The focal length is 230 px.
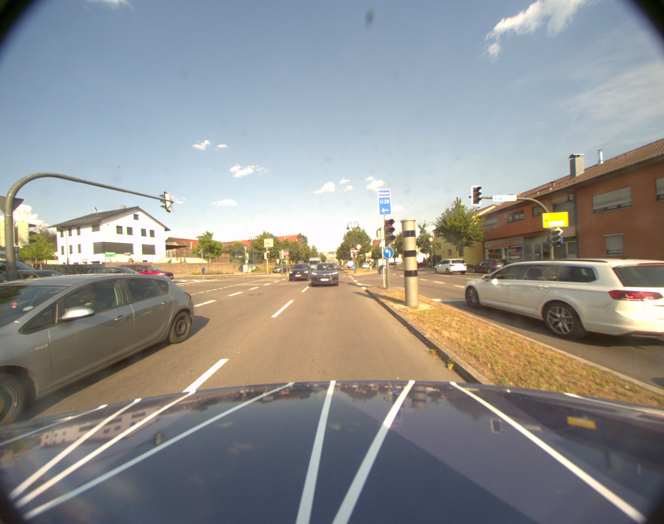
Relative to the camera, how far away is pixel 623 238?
15660mm

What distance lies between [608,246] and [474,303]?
60.8 ft

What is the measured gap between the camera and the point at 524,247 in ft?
79.5

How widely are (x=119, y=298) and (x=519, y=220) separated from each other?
104ft

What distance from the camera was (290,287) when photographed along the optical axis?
16.7 m

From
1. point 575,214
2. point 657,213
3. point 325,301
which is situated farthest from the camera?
point 575,214

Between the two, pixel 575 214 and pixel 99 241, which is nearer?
pixel 575 214

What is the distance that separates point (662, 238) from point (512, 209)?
12.2m

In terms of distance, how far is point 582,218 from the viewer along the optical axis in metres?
18.3

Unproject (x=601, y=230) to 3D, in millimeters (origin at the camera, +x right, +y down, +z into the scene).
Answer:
(19502, -2502, 16954)

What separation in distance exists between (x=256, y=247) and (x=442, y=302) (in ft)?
139

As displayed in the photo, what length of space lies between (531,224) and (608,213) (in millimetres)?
6251

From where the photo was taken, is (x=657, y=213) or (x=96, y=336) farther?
(x=657, y=213)

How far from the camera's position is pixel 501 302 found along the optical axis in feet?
18.9

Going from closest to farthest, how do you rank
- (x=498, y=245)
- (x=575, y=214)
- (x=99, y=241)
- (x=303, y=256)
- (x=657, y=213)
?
1. (x=657, y=213)
2. (x=575, y=214)
3. (x=498, y=245)
4. (x=99, y=241)
5. (x=303, y=256)

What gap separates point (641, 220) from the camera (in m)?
14.7

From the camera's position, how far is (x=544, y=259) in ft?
75.8

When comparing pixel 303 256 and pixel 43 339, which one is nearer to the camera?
pixel 43 339

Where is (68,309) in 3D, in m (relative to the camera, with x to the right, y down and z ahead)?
(-3.39, 0.57, 2.99)

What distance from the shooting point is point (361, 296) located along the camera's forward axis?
1131 centimetres

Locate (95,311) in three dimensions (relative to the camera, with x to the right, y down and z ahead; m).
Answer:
(-3.36, 0.66, 3.31)

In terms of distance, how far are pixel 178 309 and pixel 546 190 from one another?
104 ft

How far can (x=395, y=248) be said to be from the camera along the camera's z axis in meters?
60.4
